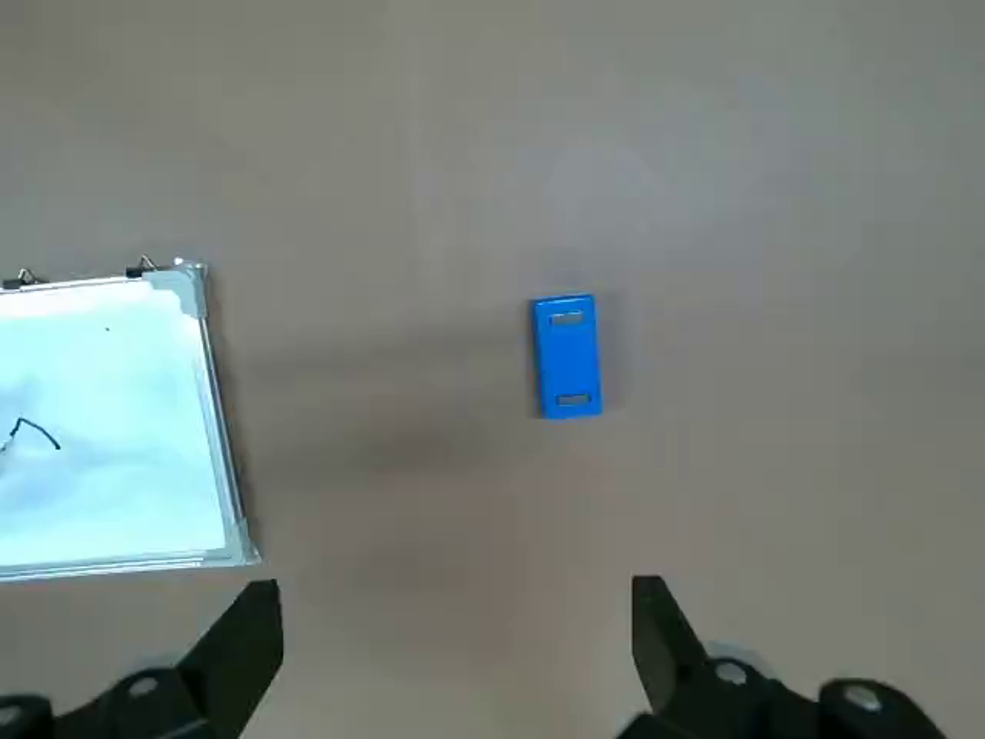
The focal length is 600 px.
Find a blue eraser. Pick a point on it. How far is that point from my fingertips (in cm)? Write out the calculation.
Where the fingertips would meet: pixel (461, 581), depth ≈ 15.6 cm
Blue eraser: pixel (565, 334), depth ≈ 51.7 cm
Forward = object depth - fingertip depth = 51.7 - 15.6 = 36.1 cm
Right of the fingertips ≈ 7.0 cm
Down from the fingertips ≈ -8.7 cm
Total distance = √(forward² + right² + down²) = √(36.1² + 7.0² + (-8.7)²) = 37.8 cm
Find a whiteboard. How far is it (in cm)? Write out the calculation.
Pixel: (117, 481)
Edges: (109, 279), (128, 568)
Apparent span = √((128 - 109)² + (568 - 279)²) = 290 px
Physical span ≈ 29.5 cm
Distance = focal length · physical span / apparent span = 600 · 29.5 / 290 = 61.0 cm
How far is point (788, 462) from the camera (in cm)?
56.1
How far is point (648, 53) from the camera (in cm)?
49.8
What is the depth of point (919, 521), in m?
0.566
